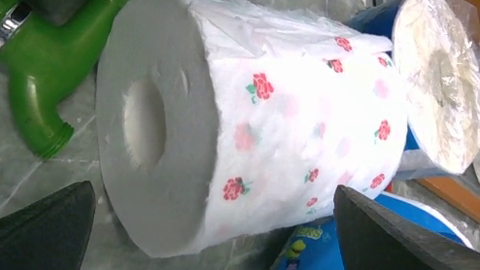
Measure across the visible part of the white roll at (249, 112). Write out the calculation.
True size ≈ 15.0 cm
Endpoints: (98, 126), (404, 99)
Size in pixels = √((404 − 98)² + (126 − 99)²) = 307 px
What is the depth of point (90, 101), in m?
0.218
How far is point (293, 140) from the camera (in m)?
0.155
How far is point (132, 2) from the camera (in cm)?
17.7
